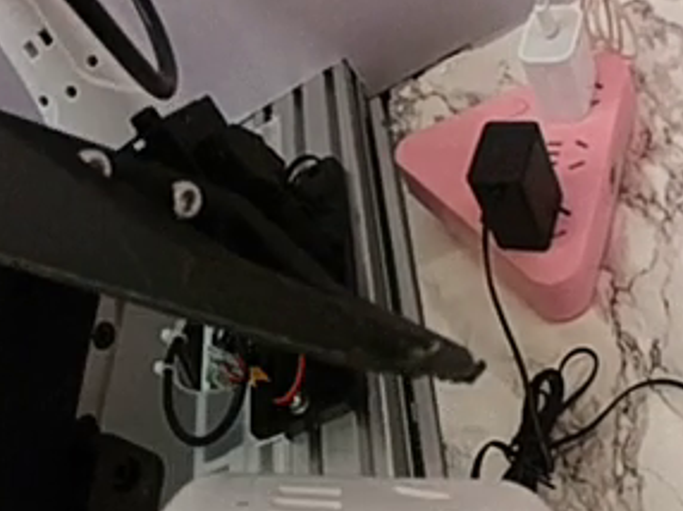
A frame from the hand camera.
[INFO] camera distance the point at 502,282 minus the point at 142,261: 30.4cm.
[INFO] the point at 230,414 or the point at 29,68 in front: The point at 29,68.
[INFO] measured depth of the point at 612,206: 38.7cm.
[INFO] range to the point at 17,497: 14.3cm.
